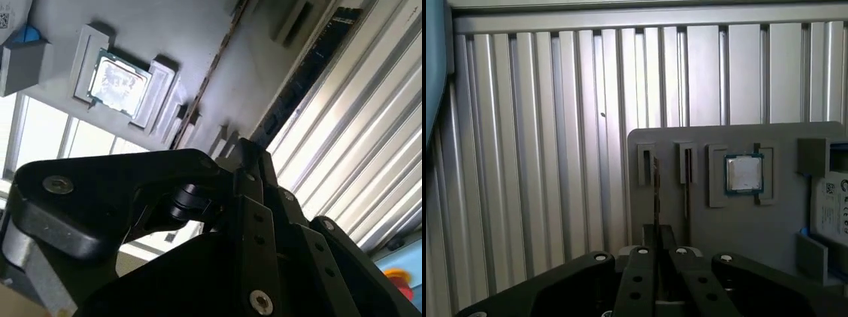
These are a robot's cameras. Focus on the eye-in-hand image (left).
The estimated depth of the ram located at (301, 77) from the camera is 5.5 in.
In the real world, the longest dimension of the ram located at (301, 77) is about 3.0 in.
